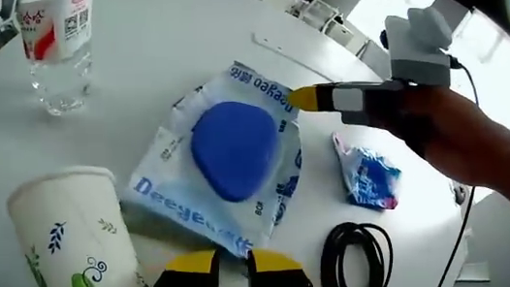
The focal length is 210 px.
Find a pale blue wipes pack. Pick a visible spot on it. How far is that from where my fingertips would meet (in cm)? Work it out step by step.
Where the fingertips would meet: pixel (230, 240), depth ≈ 12.4 cm
Pale blue wipes pack: pixel (168, 184), depth ≈ 13.3 cm
Ahead = object depth − fingertip depth = 13.3 − 12.4 = 0.9 cm
Right of the fingertips ≈ -4.2 cm
Down from the fingertips ≈ -3.5 cm
Straight-line distance = √(ahead² + right² + down²) = √(0.9² + (-4.2)² + (-3.5)²) = 5.5 cm
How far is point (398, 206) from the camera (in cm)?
26.2
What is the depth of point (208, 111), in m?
0.177
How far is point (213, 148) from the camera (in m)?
0.158
